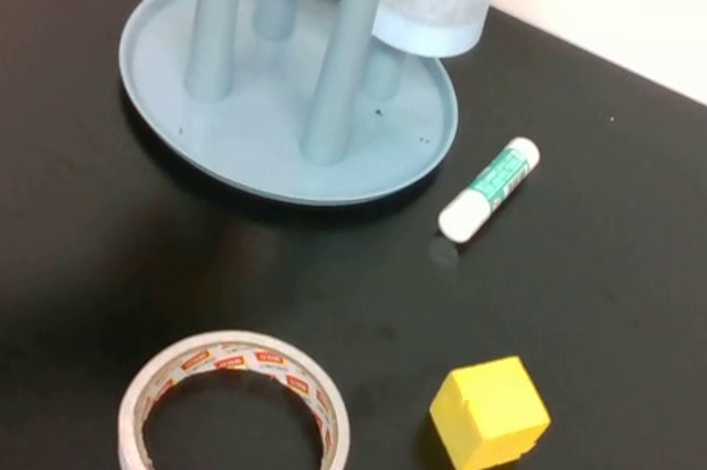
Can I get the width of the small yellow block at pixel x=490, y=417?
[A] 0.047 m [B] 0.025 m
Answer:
A
